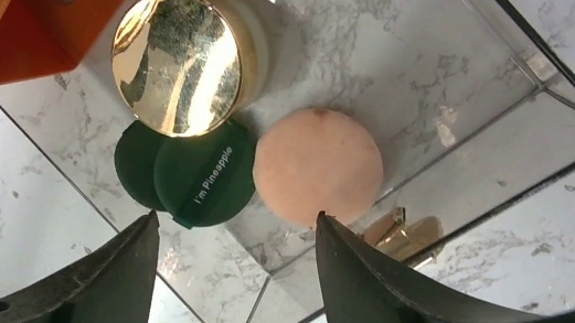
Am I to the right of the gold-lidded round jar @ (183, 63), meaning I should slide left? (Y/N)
Y.
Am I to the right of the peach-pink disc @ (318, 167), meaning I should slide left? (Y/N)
N.
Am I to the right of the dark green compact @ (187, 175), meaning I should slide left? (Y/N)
Y.
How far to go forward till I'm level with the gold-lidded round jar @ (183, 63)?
Still 5.2 centimeters.
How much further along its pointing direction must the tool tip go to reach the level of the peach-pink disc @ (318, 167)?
Roughly 4.3 centimeters ahead of the tips.
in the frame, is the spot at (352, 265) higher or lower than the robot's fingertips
The spot at (352, 265) is lower in the frame.
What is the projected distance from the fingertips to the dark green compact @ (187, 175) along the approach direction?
Estimated 4.4 centimeters.
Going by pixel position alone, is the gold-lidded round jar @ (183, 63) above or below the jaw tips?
The gold-lidded round jar @ (183, 63) appears above the jaw tips in the image.
